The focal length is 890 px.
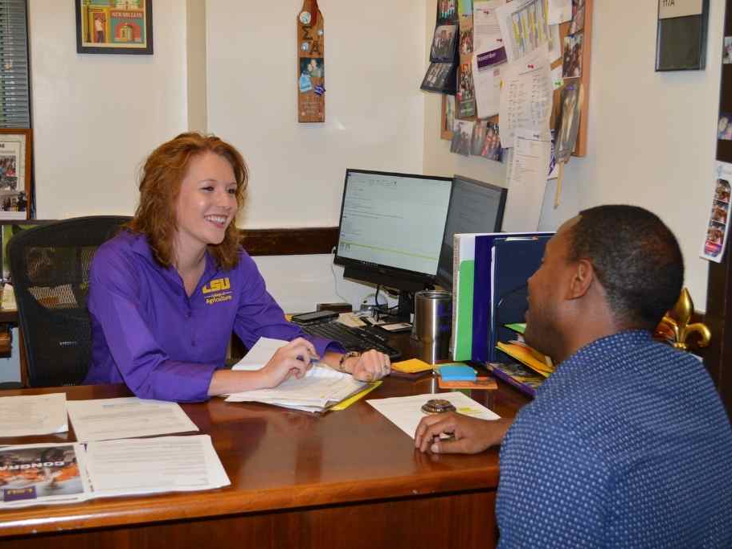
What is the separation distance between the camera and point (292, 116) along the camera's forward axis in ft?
11.4

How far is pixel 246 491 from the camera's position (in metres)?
1.47

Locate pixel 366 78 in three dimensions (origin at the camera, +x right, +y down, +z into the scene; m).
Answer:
(0.00, -0.78, 3.54)

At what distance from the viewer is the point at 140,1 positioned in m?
3.64

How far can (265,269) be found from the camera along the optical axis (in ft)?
11.7

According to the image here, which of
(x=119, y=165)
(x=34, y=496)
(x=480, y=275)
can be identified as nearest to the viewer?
(x=34, y=496)

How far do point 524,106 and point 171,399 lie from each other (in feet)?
4.50

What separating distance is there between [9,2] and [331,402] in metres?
2.61

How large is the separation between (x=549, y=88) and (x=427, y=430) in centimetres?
123

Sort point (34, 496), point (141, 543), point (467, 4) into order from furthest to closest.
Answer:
1. point (467, 4)
2. point (141, 543)
3. point (34, 496)

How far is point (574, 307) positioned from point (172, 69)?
9.31 feet

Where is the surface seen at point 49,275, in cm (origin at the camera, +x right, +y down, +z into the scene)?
(-86, 0, 241)

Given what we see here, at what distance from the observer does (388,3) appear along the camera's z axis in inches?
138

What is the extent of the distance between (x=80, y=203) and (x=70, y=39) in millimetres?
668

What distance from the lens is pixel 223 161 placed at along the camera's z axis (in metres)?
2.30

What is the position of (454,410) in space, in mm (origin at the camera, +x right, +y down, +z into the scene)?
(186, 286, 1871)

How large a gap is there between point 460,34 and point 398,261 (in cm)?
86

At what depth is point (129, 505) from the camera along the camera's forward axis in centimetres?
141

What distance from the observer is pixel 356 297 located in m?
3.67

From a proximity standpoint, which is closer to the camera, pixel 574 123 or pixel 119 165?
pixel 574 123

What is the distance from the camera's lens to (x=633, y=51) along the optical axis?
7.09ft

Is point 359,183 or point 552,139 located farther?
point 359,183

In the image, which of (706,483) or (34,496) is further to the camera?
(34,496)
